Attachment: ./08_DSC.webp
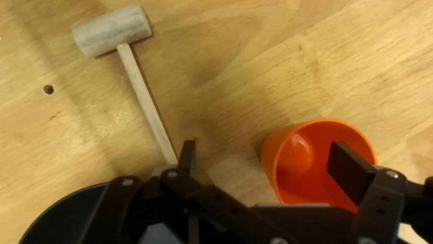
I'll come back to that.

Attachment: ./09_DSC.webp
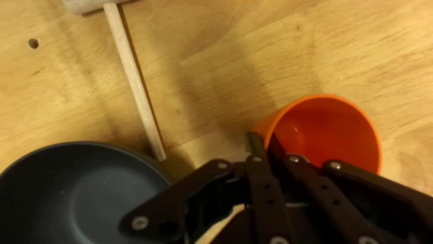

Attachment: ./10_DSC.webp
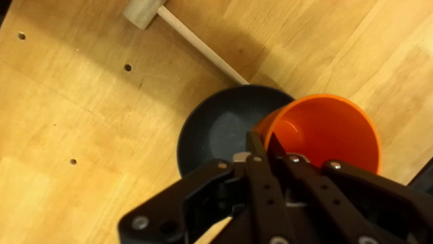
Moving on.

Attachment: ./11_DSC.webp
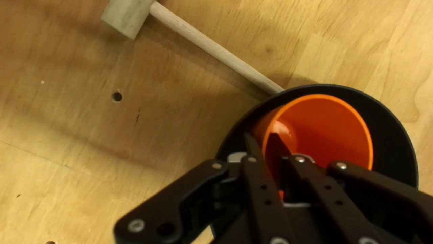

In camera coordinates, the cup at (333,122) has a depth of 0.194 meters.
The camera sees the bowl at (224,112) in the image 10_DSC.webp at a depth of 0.343 meters.
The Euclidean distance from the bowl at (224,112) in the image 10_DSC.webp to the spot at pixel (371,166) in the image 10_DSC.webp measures 0.203 meters.
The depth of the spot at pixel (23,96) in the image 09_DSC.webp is 0.243 meters.
